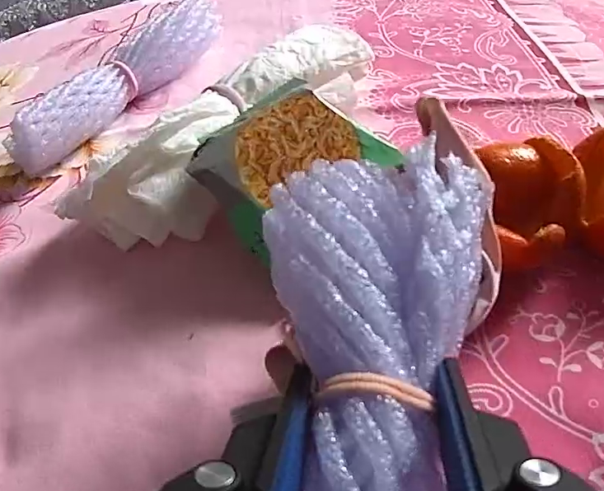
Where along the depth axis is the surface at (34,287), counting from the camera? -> Approximately 0.197 m.
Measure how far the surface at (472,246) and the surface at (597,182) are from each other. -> Approximately 0.102 m.
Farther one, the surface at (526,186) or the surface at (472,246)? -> The surface at (526,186).
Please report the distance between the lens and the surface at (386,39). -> Approximately 0.316 m.
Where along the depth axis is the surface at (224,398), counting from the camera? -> Approximately 0.159 m.
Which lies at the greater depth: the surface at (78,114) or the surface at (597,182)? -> The surface at (78,114).
